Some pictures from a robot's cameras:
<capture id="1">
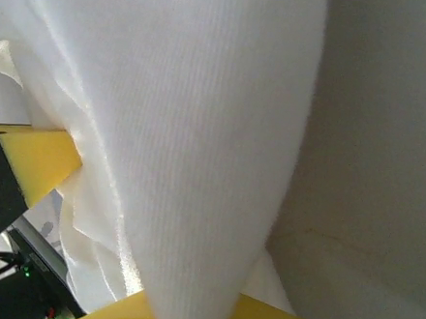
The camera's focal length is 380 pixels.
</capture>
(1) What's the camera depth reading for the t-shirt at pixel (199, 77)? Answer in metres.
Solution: 0.086 metres
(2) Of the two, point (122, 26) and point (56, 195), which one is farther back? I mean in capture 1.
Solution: Point (56, 195)
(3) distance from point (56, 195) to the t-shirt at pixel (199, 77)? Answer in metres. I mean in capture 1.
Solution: 0.239 metres
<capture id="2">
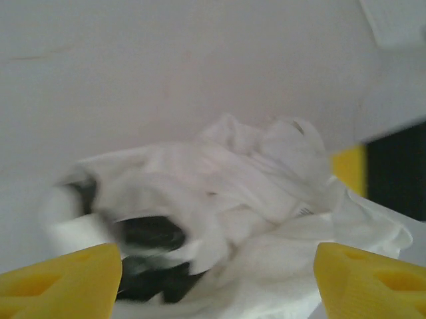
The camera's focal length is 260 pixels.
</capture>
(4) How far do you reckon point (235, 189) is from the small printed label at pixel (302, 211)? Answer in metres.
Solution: 0.071 metres
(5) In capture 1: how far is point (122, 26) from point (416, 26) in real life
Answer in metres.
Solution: 0.071 metres
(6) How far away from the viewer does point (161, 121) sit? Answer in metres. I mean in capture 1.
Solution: 0.086 metres
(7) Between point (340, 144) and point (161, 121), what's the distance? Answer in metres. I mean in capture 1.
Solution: 0.042 metres
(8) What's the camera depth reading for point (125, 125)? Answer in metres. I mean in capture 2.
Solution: 0.270 metres
